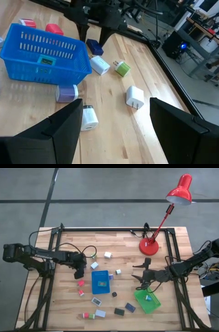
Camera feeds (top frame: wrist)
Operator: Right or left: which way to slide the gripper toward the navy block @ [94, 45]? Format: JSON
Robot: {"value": "left"}
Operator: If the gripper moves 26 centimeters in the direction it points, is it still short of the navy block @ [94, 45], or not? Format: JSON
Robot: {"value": true}
